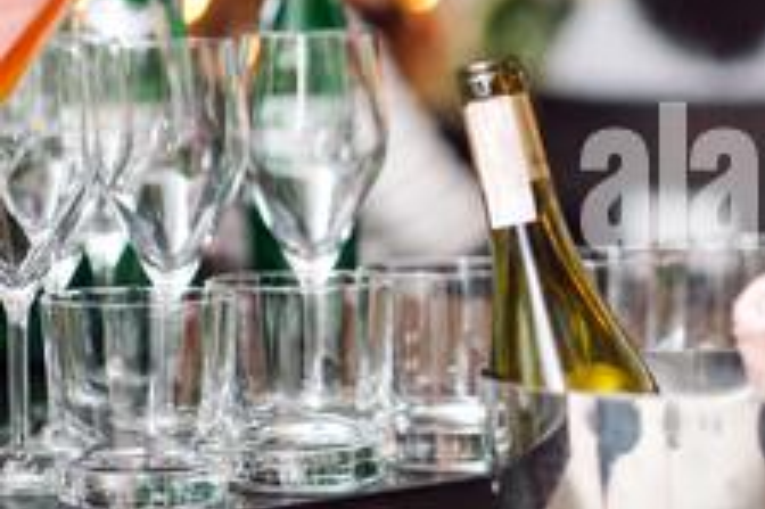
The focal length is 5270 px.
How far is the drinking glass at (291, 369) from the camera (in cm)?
198.7
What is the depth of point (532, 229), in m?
2.00
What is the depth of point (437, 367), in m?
2.05
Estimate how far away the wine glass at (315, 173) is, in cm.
213.7
